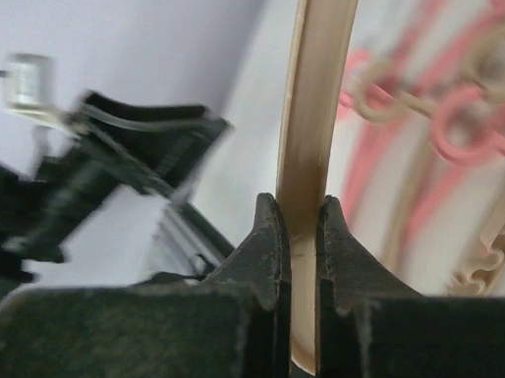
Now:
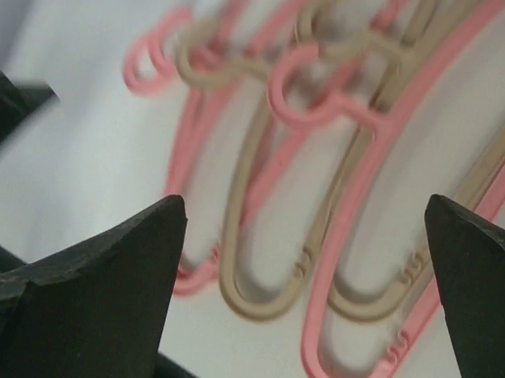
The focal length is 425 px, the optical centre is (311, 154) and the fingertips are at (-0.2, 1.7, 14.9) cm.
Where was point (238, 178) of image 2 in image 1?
[400, 204]
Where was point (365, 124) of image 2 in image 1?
out of view
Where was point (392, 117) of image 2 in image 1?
out of view
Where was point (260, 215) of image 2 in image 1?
[419, 238]
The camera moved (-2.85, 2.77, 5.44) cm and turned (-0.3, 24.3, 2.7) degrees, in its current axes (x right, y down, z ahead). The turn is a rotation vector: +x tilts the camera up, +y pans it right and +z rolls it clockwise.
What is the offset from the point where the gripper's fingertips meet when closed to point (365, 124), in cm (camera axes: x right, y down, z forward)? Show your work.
In image 1: out of view, so can't triangulate
Depth by eye ≈ 36.6 cm
Right of the camera = (x − centre x) × depth ÷ focal length = (365 − 311) × 36.6 ÷ 425 = 4.7 cm
Down from the camera = (y − centre y) × depth ÷ focal length = (124 − 154) × 36.6 ÷ 425 = -2.6 cm
From the fingertips = (right, down, depth) − fingertips = (4.7, -2.6, 36.6) − (-0.2, 1.7, 14.9) = (4.9, -4.3, 21.7) cm
If I closed now, would that point be between the fingertips? no
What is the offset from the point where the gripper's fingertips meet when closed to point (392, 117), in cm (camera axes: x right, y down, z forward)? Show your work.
In image 1: out of view, so can't triangulate
Depth by eye ≈ 35.8 cm
Right of the camera = (x − centre x) × depth ÷ focal length = (392 − 311) × 35.8 ÷ 425 = 6.8 cm
Down from the camera = (y − centre y) × depth ÷ focal length = (117 − 154) × 35.8 ÷ 425 = -3.1 cm
From the fingertips = (right, down, depth) − fingertips = (6.8, -3.1, 35.8) − (-0.2, 1.7, 14.9) = (7.0, -4.8, 20.9) cm
If I closed now, would that point be between the fingertips? no
